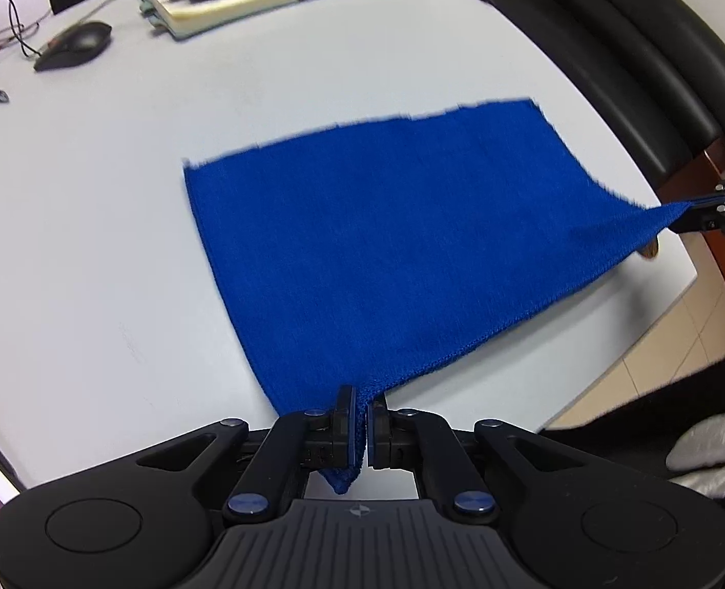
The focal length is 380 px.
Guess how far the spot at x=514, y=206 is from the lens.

Close to 27.3 cm.

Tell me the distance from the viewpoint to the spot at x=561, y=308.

It's 25.6 cm away.

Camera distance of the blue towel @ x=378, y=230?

Around 24.5 cm.

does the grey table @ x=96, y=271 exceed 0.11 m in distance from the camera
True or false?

true

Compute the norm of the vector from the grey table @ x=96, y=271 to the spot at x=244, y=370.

Looks like 12.3 cm.

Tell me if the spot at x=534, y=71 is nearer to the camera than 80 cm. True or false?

true

